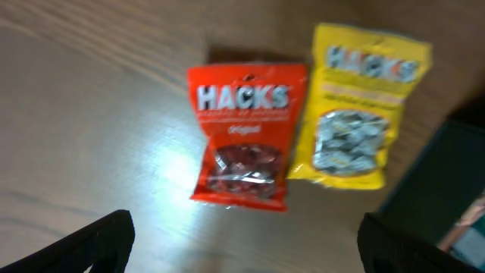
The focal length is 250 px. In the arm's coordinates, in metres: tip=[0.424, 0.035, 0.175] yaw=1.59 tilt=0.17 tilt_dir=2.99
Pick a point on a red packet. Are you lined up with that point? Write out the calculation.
Red packet: pixel (246, 95)
Spot straight below the gripper: (238, 126)
Error right in the image ≈ 0.008 m
Error up in the image ≈ 0.029 m
Image right, in the arm's axes = (cos(yaw), sin(yaw)) = (cos(1.59), sin(1.59)) = (-0.019, 1.000)
Image up, in the arm's axes = (-sin(yaw), cos(yaw)) = (-1.000, -0.019)
Move = error right × image right + error up × image up = 0.008 × (-0.019, 1.000) + 0.029 × (-1.000, -0.019) = (-0.029, 0.007) m
New position = tip + move = (0.424, 0.035) + (-0.029, 0.007) = (0.395, 0.042) m
Distance to move = √((-0.029)² + 0.007²) = 0.030 m
Lined up (within 0.02 m)? 0.030 ≥ 0.02, so no
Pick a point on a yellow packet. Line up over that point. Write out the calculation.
Yellow packet: pixel (373, 64)
Spot straight below the gripper: (238, 126)
Error right in the image ≈ 0.129 m
Error up in the image ≈ 0.061 m
Image right, in the arm's axes = (cos(yaw), sin(yaw)) = (cos(1.59), sin(1.59)) = (-0.019, 1.000)
Image up, in the arm's axes = (-sin(yaw), cos(yaw)) = (-1.000, -0.019)
Move = error right × image right + error up × image up = 0.129 × (-0.019, 1.000) + 0.061 × (-1.000, -0.019) = (-0.063, 0.128) m
New position = tip + move = (0.424, 0.035) + (-0.063, 0.128) = (0.361, 0.163) m
Distance to move = √((-0.063)² + 0.128²) = 0.143 m
Lined up before moving (within 0.02 m)? 0.143 ≥ 0.02, so no
